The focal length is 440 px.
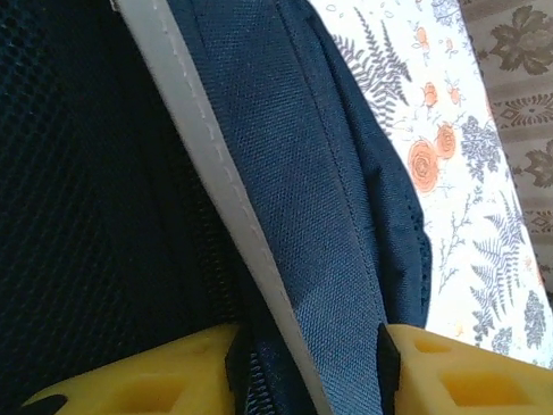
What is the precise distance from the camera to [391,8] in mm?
294

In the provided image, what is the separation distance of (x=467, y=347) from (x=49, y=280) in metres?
0.077

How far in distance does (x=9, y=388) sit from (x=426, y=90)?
0.310 meters

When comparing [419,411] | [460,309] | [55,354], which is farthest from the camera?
[460,309]

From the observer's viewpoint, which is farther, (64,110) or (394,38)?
(394,38)

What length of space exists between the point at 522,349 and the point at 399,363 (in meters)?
0.421

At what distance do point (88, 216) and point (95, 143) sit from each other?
0.015 metres

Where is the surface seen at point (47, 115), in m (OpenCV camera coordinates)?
(-0.044, -0.018, 0.086)

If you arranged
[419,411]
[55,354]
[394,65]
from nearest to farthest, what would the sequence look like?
[419,411]
[55,354]
[394,65]

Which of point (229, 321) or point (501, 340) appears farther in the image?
point (501, 340)

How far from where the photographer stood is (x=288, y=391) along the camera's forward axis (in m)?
0.098

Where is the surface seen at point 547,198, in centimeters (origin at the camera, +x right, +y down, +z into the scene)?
(30.7, -1.0, 47.9)

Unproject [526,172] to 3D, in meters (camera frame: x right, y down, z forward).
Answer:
(0.282, -0.040, 0.479)

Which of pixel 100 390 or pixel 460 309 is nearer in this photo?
pixel 100 390

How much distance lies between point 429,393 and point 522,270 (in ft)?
1.390

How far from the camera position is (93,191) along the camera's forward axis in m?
0.091

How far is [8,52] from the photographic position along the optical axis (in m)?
0.082

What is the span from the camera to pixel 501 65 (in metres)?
0.434

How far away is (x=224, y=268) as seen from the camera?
0.320ft

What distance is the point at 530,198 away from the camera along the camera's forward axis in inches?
19.38

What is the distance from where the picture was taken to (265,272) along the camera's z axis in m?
0.080

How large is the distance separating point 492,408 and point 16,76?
9.6 centimetres

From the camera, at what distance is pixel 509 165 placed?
1.597 ft
